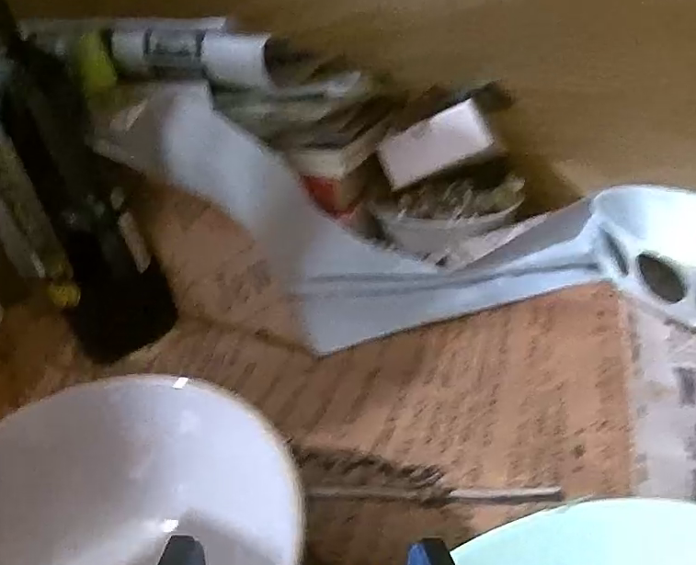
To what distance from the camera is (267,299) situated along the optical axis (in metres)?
0.32

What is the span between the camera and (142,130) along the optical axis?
328 mm

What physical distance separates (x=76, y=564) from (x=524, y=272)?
296mm

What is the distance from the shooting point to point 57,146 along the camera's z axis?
293 millimetres

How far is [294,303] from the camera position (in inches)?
12.97

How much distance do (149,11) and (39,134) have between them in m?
0.24

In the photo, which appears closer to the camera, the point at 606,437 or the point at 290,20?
the point at 606,437

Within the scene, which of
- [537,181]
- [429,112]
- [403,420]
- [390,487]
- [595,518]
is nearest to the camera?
[595,518]

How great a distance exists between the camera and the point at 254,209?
0.34 meters

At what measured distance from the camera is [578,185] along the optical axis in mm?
403

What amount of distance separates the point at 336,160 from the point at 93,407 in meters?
0.22

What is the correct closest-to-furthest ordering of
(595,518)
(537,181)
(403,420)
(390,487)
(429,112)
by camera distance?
(595,518) → (390,487) → (403,420) → (429,112) → (537,181)

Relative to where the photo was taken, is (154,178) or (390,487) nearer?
(390,487)

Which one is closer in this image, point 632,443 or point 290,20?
point 632,443

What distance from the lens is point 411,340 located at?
1.022 feet

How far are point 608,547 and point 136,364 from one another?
0.28 metres

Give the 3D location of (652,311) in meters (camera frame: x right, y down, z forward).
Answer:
(0.182, 0.008, 0.307)

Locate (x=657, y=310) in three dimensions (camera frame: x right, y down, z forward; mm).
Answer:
(183, 7, 302)

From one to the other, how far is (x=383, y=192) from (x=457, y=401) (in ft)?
0.57

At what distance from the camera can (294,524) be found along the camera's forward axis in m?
0.14

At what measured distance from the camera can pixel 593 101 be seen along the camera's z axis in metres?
0.37

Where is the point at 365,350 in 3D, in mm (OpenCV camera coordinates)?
(9, 37, 308)

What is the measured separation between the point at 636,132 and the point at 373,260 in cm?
21.6
